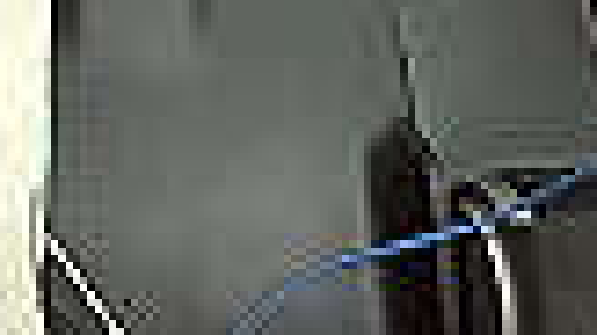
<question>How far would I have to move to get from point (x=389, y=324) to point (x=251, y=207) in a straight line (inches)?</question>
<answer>It's about 4.3 inches.</answer>
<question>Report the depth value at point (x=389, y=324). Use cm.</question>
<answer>Around 40.4 centimeters.</answer>
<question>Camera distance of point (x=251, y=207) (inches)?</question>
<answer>The camera is 16.4 inches from point (x=251, y=207).</answer>
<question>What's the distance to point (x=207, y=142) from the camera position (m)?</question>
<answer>Looks like 0.424 meters.</answer>
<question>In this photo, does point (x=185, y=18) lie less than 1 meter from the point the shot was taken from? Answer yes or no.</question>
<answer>yes</answer>
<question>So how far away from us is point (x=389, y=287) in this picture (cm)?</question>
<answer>40.7 centimeters or so.</answer>
